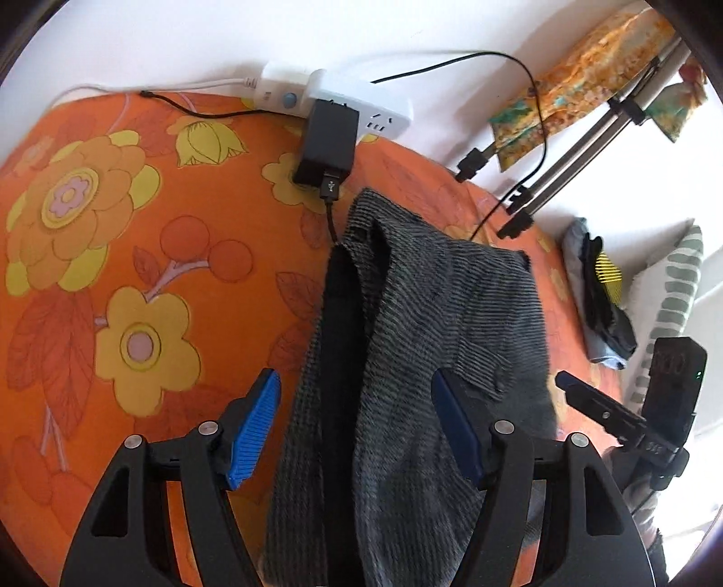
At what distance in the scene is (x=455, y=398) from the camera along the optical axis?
0.088 metres

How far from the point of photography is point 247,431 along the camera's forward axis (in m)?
0.075

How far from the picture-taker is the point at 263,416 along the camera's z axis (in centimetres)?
9.1

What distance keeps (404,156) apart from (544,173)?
202 millimetres

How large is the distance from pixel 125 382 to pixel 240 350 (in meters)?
0.070

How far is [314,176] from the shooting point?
18.7 centimetres

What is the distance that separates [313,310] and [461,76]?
10.88 inches

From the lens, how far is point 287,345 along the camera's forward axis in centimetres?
15.0

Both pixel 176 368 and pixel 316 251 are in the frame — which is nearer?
pixel 176 368

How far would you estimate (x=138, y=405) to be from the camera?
10.2cm

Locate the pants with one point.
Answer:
[407,361]

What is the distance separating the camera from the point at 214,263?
150mm

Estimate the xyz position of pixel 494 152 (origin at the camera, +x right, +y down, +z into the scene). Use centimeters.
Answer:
(16.4, -17.5, 26.9)

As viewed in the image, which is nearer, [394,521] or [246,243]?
[394,521]

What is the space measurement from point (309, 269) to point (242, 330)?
59mm

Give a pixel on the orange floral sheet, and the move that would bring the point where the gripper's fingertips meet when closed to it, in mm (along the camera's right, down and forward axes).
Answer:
(136,253), offset (-135, -63, -1)

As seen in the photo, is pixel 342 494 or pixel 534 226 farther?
pixel 534 226

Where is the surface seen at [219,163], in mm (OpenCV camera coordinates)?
(-107, -106, 179)

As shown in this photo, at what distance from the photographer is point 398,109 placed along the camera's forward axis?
193mm

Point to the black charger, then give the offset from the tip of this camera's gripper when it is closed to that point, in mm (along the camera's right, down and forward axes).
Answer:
(326, 145), offset (-21, -143, 43)
